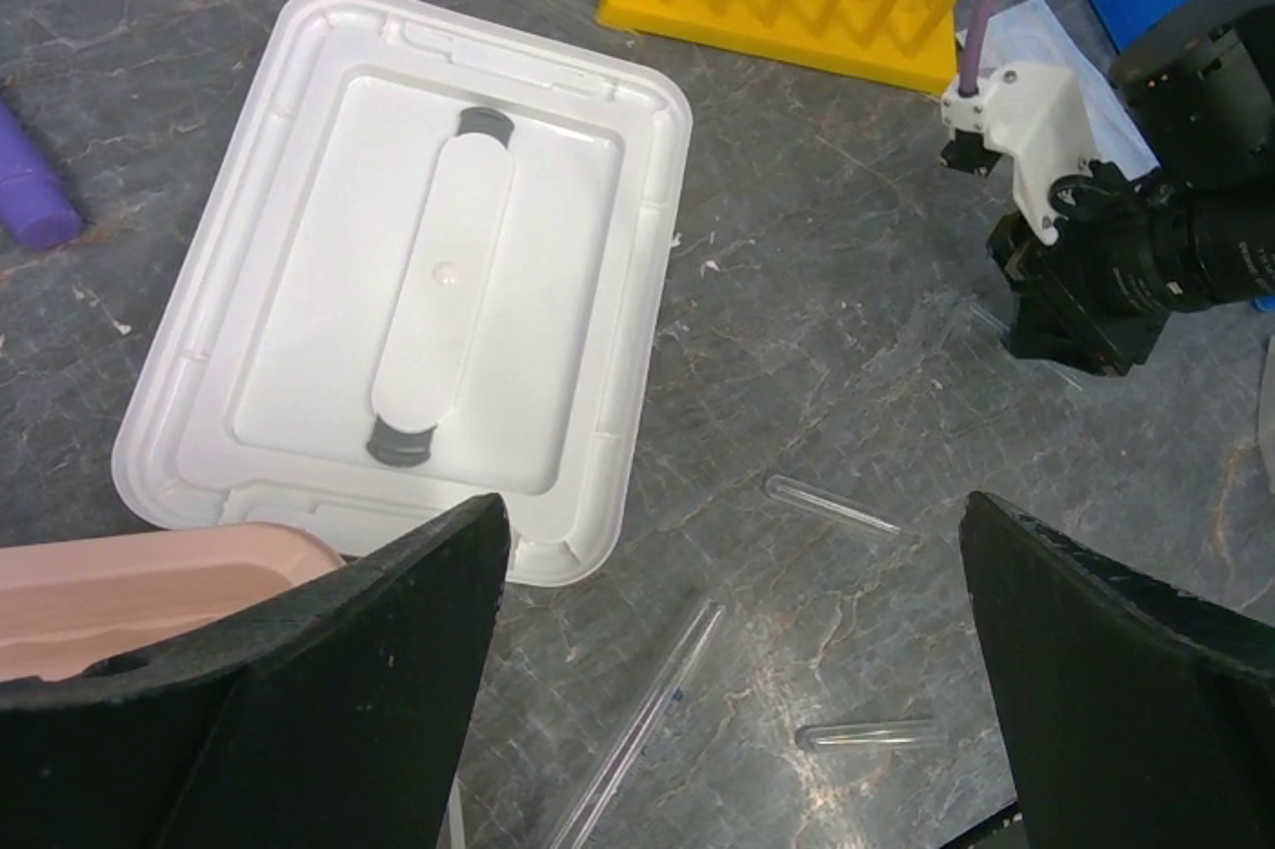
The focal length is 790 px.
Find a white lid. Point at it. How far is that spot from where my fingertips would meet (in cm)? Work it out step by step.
Where the fingertips would meet: pixel (733, 513), depth ≈ 14.9 cm
White lid: pixel (417, 289), depth ≈ 39.5 cm
Ahead = object depth - fingertip depth = 39.5 - 14.9 = 24.6 cm
Right of the fingertips ≈ -16.3 cm
Down from the fingertips ≈ -8.2 cm
Total distance = sqrt(ahead^2 + right^2 + down^2) = sqrt(24.6^2 + (-16.3)^2 + (-8.2)^2) = 30.6 cm
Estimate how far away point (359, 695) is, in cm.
9.1
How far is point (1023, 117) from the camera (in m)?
0.34
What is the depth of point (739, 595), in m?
0.40
